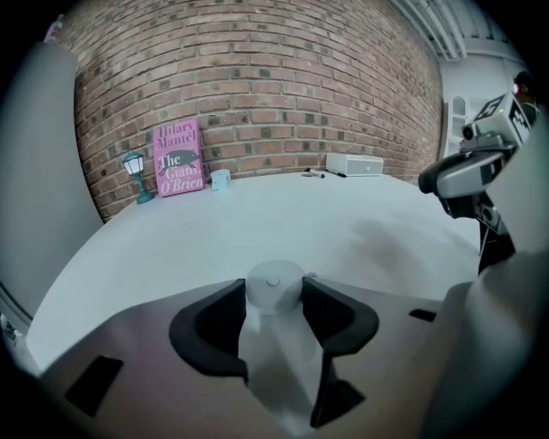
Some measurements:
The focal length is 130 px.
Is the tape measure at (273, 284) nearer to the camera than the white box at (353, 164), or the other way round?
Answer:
The tape measure
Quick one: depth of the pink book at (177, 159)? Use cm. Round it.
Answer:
Roughly 34 centimetres
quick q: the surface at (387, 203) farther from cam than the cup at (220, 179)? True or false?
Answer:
False
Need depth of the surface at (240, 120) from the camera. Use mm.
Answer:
Roughly 394 millimetres
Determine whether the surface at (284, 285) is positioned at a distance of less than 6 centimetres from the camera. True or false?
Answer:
False
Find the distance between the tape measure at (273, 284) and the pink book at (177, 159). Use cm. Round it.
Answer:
Roughly 46 centimetres
